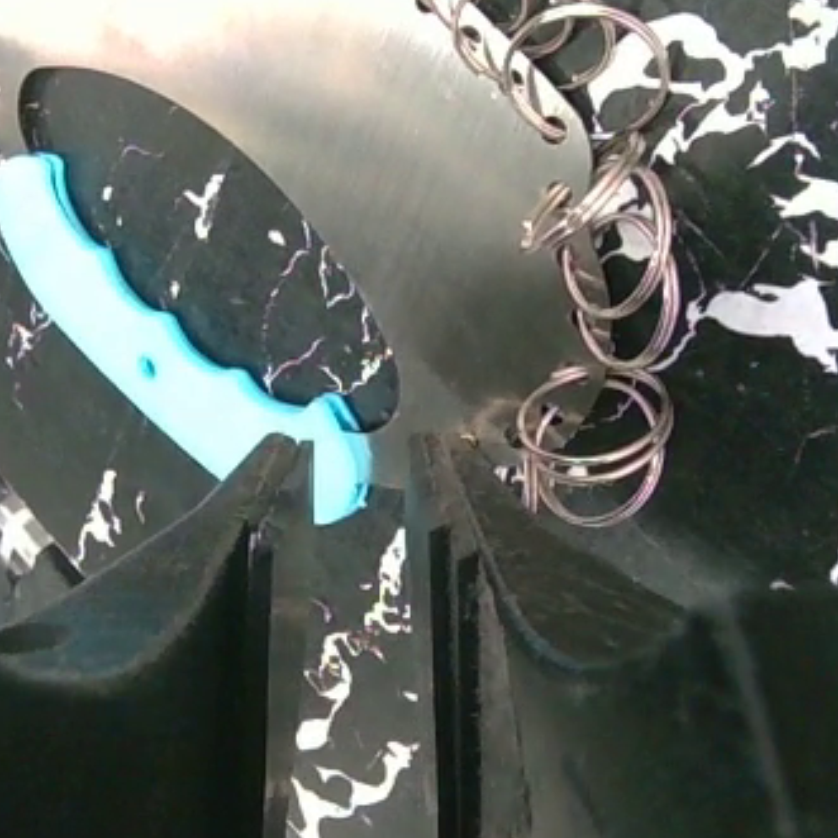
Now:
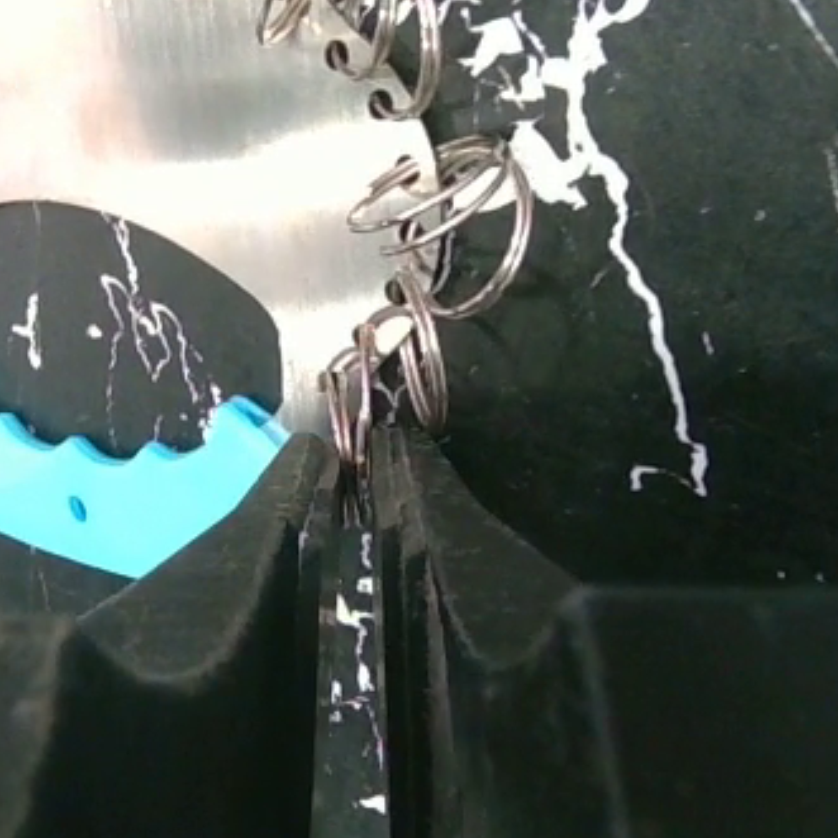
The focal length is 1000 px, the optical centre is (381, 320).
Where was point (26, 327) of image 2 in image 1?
[201, 198]
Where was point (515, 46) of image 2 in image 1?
[835, 212]
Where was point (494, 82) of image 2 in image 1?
[799, 232]
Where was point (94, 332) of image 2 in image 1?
[276, 238]
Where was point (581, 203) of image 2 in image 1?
[833, 369]
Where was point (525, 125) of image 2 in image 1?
[811, 282]
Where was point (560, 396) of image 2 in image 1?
[735, 502]
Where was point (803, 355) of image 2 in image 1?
out of view
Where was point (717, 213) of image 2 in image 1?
out of view
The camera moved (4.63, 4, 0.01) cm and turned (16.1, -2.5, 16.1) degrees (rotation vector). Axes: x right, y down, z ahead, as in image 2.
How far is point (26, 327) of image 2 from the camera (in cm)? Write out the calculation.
Match in image 1: (201, 198)
Lens distortion: small
With the camera's turn undone = (201, 198) rotated by (-16.1, 2.5, -16.1) degrees = (256, 526)
Disparity in x = 256 − 26 = 230 px
Pixels from centre = 256 − 381 = -125 px
Depth = (focal length × move right − pixels from centre × move ahead) ÷ disparity = (1000 × 4.63 − (-125) × 0.01) ÷ 230 = (4630 − (-1.25)) ÷ 230 = 4631.25 ÷ 230 = 20.1 cm
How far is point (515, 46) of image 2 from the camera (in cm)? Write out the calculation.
Match in image 1: (835, 212)
Lens distortion: small
With the camera's turn undone = (835, 212) rotated by (-16.1, 2.5, -16.1) degrees = (875, 361)
Disparity in x = 875 − 515 = 360 px
Pixels from centre = 875 − 381 = 494 px
Depth = (focal length × move right − pixels from centre × move ahead) ÷ disparity = (1000 × 4.63 − 494 × 0.01) ÷ 360 = (4630 − 4.94) ÷ 360 = 4625.06 ÷ 360 = 12.8 cm
